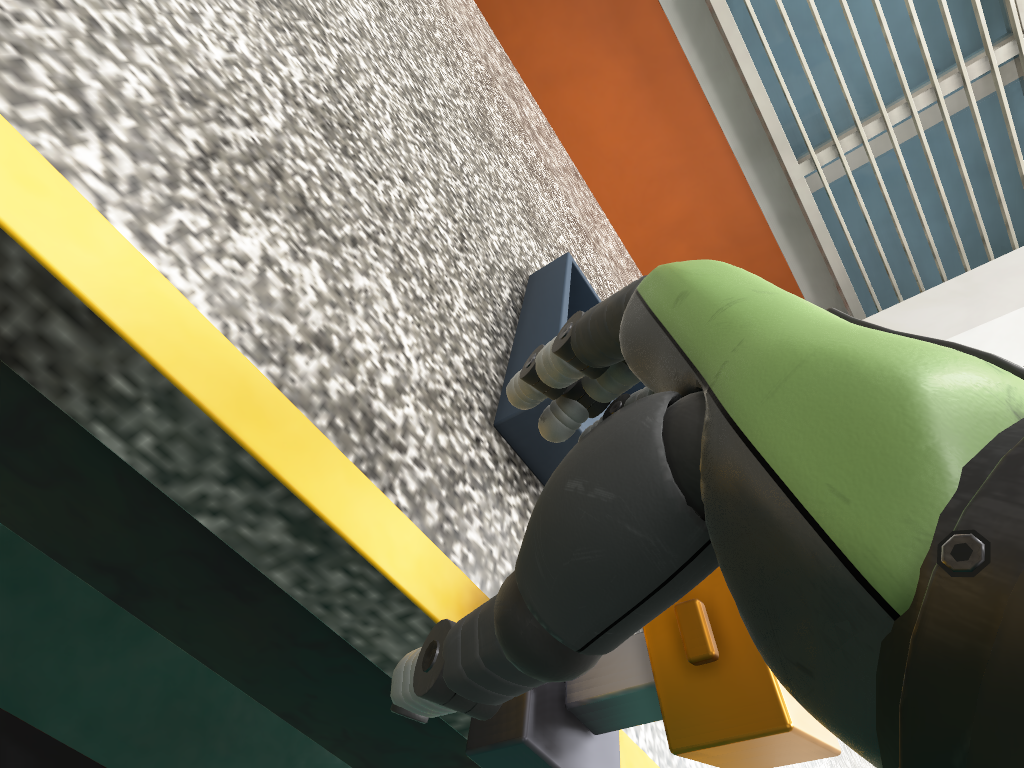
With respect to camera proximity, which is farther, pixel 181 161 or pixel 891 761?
pixel 181 161

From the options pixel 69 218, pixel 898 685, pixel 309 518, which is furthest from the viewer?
pixel 309 518

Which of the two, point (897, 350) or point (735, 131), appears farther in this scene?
point (735, 131)

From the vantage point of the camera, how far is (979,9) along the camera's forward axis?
7.109 feet

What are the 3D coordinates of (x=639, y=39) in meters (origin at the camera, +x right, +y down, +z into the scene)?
(0.546, -1.474, 2.495)

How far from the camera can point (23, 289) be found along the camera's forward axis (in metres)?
0.175

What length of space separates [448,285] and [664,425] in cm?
31.6

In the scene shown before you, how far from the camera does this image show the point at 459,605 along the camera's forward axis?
246mm

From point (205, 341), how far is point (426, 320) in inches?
6.20

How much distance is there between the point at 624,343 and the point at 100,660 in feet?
3.470

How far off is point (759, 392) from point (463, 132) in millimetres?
578

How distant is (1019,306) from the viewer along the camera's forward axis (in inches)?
83.95

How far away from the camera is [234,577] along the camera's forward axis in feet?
0.894

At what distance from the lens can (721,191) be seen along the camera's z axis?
2.785 m

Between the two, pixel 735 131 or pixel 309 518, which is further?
pixel 735 131

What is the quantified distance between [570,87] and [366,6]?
2.371 meters

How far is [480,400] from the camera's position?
35.5cm

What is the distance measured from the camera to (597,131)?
2.708m

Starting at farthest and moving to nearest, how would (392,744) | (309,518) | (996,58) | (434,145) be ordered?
1. (996,58)
2. (434,145)
3. (392,744)
4. (309,518)

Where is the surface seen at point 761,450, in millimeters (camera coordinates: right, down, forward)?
(30, 8, 69)

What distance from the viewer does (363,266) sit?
311 mm

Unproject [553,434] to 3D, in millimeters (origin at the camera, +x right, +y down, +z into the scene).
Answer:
(15, 19, 214)

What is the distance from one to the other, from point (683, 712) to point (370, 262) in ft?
0.834
